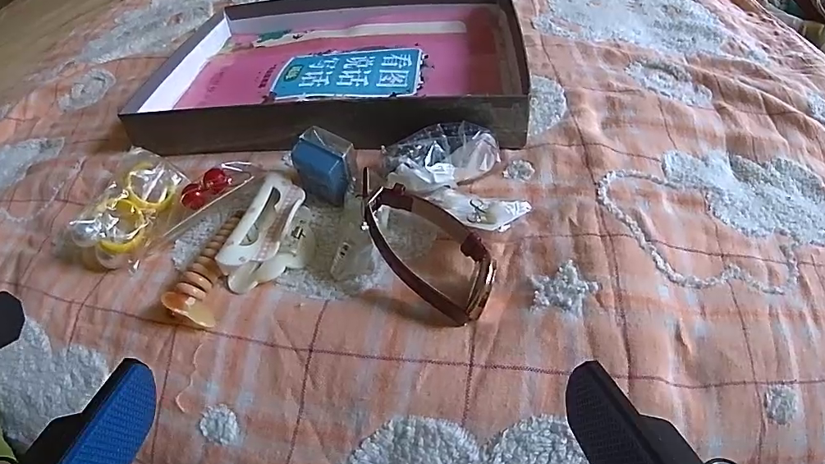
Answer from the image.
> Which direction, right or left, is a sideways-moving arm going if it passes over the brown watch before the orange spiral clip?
left
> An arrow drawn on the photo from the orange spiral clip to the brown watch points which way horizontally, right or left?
right
